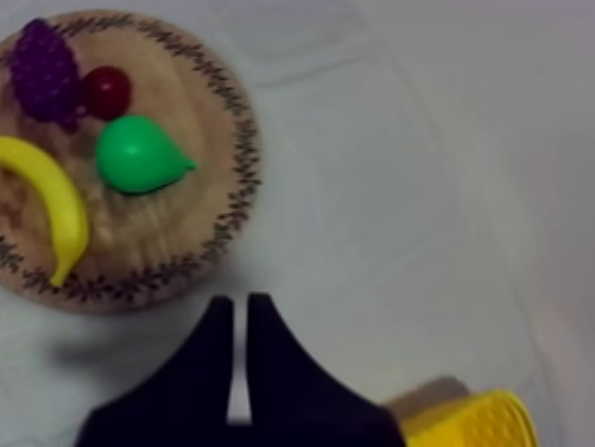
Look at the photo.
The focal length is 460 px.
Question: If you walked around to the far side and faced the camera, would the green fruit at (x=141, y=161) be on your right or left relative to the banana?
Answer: left

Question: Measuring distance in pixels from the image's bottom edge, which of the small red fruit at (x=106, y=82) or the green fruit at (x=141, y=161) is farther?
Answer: the small red fruit

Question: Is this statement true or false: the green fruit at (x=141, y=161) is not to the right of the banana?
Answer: false

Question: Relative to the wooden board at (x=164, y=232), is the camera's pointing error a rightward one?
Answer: yes

